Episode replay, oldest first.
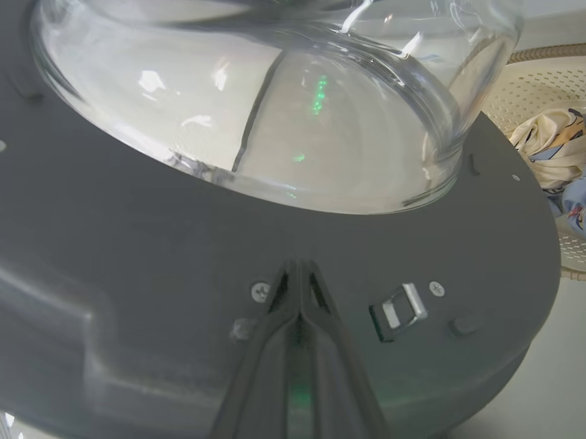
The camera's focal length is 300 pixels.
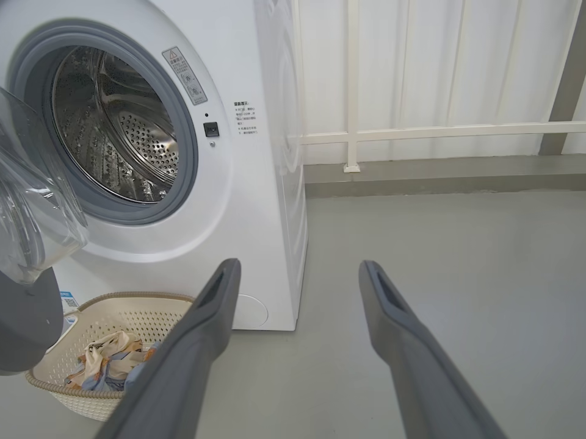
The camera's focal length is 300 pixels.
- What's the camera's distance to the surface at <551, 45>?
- From where the picture was taken, the surface at <551, 45> is about 1.029 meters away.
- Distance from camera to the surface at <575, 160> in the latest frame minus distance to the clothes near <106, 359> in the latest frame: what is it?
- From the camera, the surface at <575, 160> in the latest frame is more distant than the clothes near <106, 359> in the latest frame by 0.632 meters.
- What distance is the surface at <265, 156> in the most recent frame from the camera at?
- The surface at <265, 156> in the most recent frame is at a depth of 0.456 meters.
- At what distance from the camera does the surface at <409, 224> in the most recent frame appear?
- The surface at <409, 224> in the most recent frame appears at a camera distance of 1.024 meters.
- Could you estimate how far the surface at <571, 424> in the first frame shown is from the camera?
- Seen from the camera, the surface at <571, 424> in the first frame shown lies at a depth of 0.403 meters.
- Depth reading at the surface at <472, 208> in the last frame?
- The z-distance from the camera to the surface at <472, 208> in the last frame is 1.075 meters.
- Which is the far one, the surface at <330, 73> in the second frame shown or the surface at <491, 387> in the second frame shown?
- When the surface at <330, 73> in the second frame shown and the surface at <491, 387> in the second frame shown are compared by camera distance, the farther is the surface at <330, 73> in the second frame shown.
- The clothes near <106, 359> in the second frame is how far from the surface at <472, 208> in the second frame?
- The segment joining the surface at <472, 208> in the second frame and the clothes near <106, 359> in the second frame has a length of 1.144 meters.
